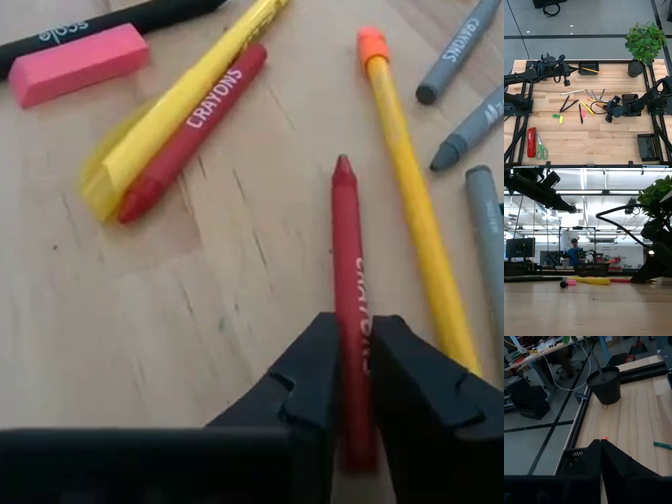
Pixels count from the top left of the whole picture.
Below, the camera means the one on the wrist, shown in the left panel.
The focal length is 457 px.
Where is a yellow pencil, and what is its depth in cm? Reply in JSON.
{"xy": [417, 210], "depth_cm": 12.6}
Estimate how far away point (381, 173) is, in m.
0.141
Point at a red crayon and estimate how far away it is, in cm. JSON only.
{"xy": [350, 282], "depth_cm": 11.4}
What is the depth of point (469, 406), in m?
0.064
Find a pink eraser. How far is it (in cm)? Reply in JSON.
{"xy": [79, 63], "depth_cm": 16.0}
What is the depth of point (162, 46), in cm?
17.7
